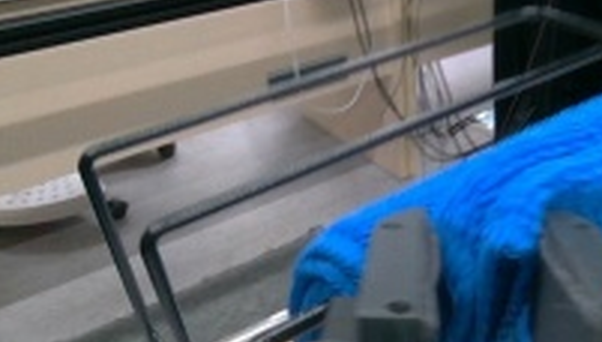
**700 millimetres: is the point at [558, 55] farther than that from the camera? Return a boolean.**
True

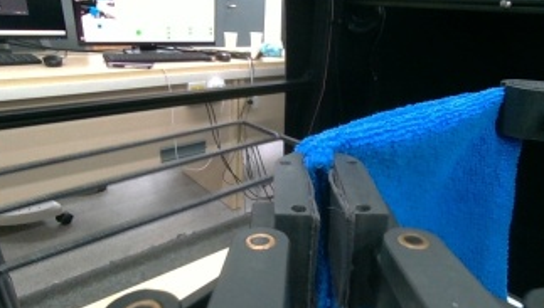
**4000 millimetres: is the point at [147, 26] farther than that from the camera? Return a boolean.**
False

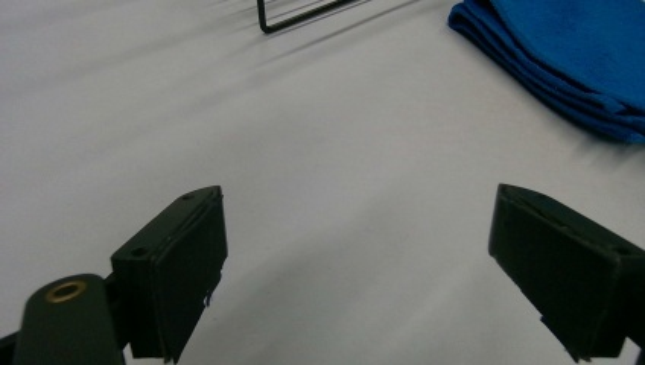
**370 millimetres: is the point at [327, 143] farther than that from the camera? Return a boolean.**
False

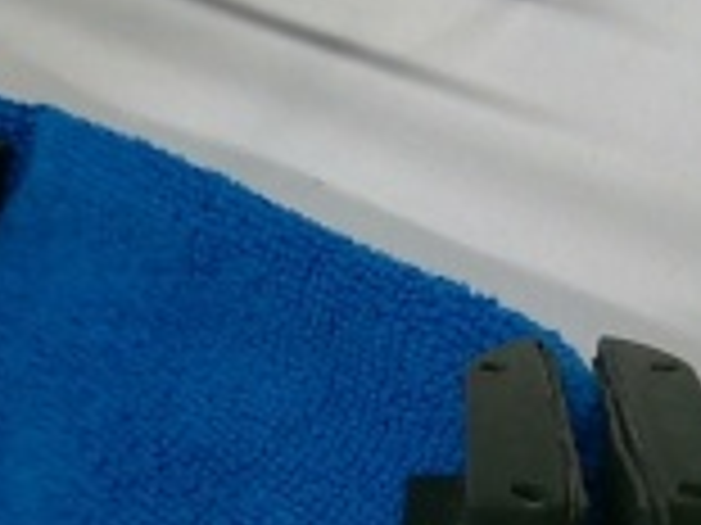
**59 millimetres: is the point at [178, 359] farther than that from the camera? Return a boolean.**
True

